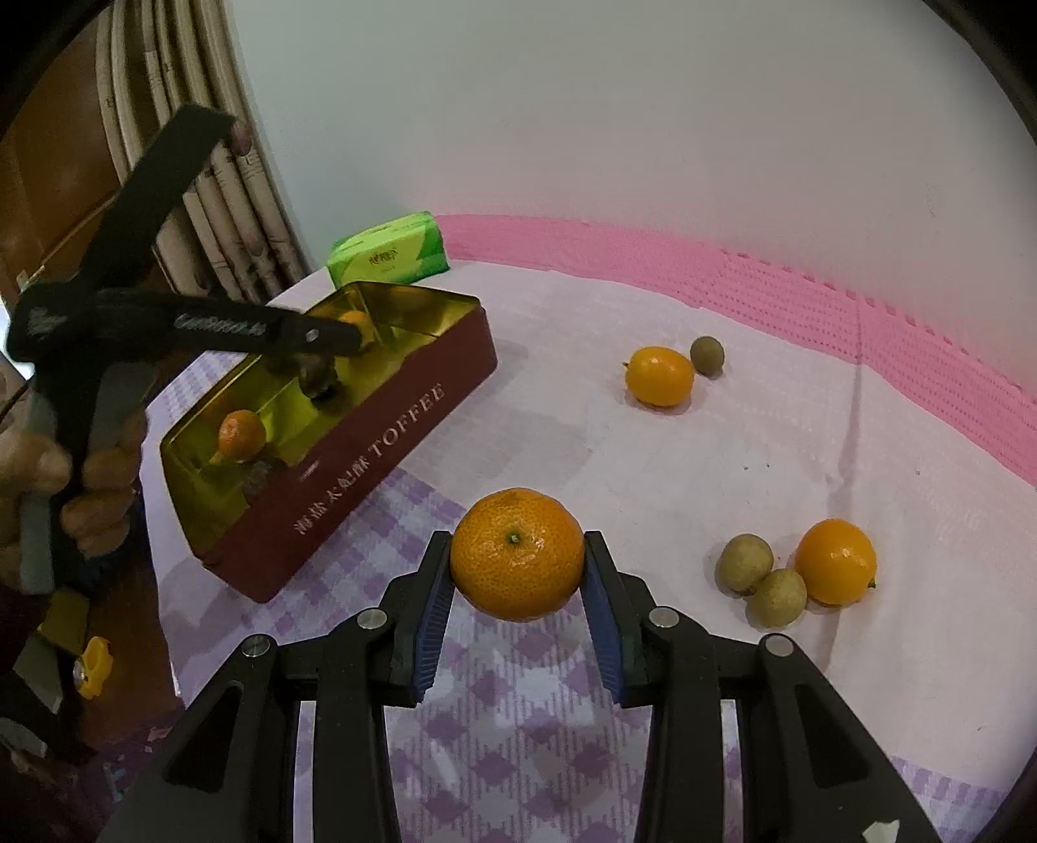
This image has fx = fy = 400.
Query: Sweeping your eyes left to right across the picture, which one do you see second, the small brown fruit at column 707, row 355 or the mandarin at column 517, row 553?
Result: The small brown fruit.
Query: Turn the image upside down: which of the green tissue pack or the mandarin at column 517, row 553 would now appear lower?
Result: The green tissue pack.
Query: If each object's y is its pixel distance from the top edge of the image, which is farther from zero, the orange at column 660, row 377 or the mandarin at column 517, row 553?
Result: The mandarin.
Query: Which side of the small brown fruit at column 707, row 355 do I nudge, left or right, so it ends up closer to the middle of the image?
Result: Right.
